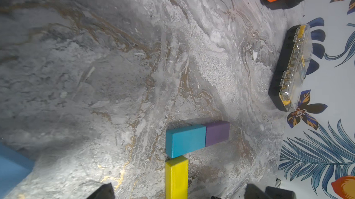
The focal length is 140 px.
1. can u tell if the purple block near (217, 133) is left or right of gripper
right
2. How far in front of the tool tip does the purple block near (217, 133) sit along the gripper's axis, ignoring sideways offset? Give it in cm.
about 11.7 centimetres
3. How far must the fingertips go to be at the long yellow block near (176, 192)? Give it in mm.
about 96 millimetres
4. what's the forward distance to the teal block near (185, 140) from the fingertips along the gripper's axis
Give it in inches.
about 3.2 inches
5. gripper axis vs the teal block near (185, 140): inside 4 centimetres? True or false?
true
